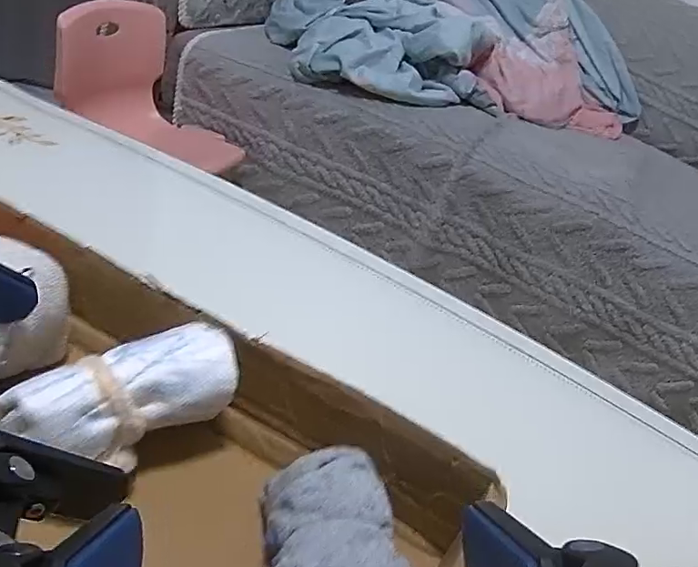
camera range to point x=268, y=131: 1038 millimetres
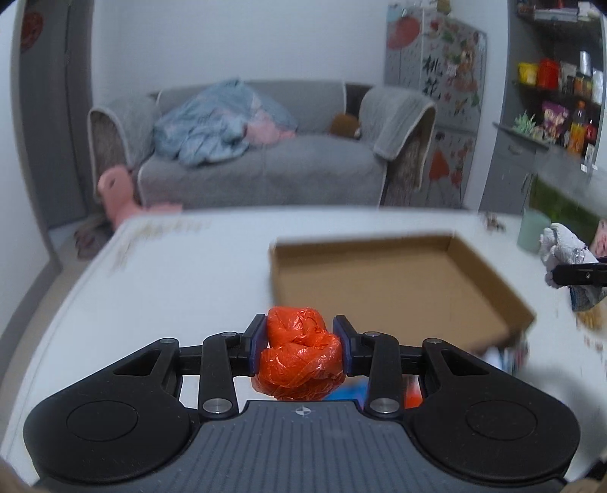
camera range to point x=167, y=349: 84 millimetres
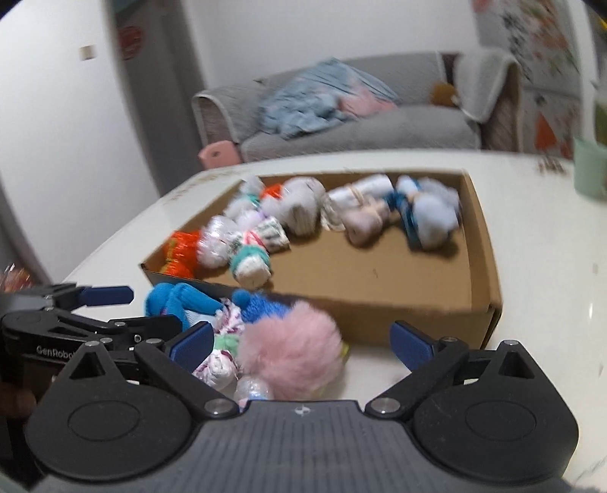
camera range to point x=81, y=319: 122 millimetres
